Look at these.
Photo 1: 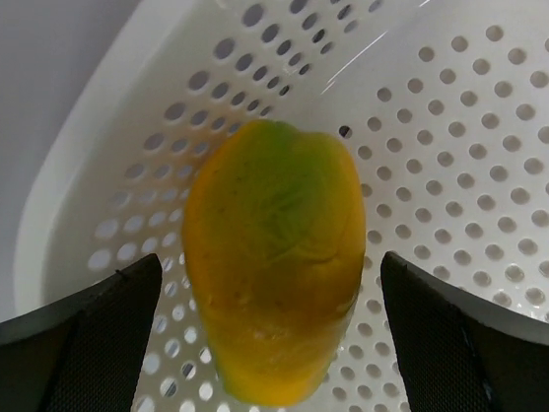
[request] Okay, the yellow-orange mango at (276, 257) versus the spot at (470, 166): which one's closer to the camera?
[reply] yellow-orange mango at (276, 257)
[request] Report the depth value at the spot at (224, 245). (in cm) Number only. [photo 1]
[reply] 11.8
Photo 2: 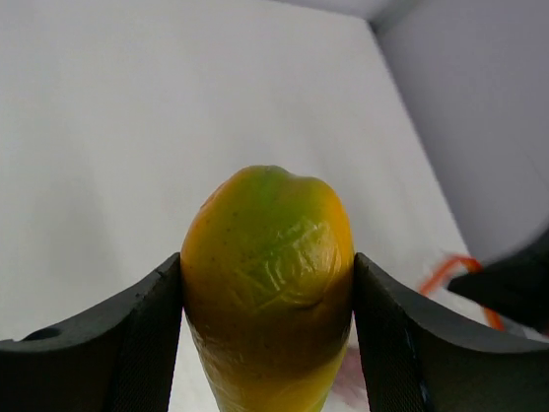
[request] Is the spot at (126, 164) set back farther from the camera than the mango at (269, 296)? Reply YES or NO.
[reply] YES
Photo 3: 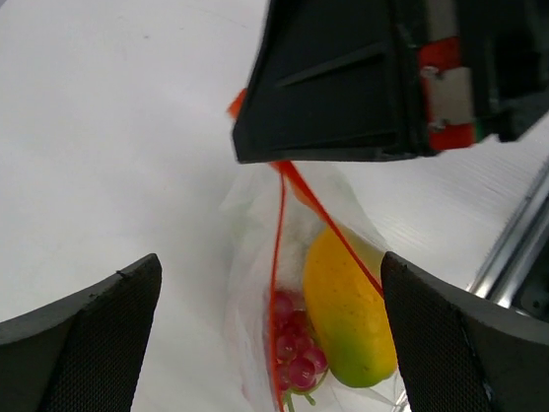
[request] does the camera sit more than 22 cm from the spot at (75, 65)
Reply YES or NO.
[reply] YES
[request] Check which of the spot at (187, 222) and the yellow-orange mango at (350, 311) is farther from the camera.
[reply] spot at (187, 222)
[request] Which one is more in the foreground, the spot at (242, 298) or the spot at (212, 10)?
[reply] spot at (242, 298)
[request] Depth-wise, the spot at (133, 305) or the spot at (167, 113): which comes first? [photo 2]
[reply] spot at (133, 305)
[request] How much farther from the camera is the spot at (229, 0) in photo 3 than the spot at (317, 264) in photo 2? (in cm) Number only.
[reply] 36.8
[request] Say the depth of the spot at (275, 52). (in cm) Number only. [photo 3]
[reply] 11.7
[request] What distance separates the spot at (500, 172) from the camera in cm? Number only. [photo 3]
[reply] 38.6
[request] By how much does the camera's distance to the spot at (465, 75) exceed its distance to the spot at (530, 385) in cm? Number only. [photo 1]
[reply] 8.0
